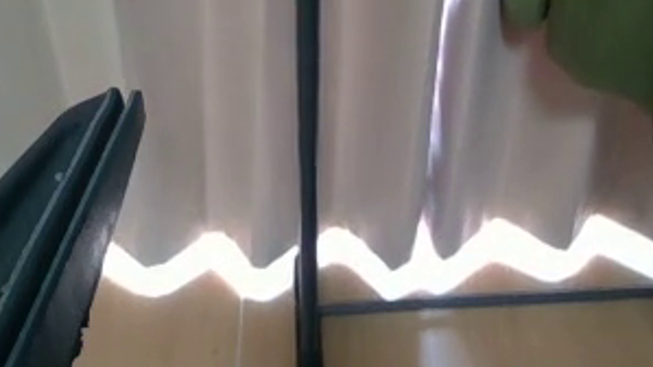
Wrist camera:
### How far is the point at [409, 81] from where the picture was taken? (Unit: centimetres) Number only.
93.6

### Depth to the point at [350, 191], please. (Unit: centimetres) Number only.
112.2

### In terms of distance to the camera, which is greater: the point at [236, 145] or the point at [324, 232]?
point at [324, 232]

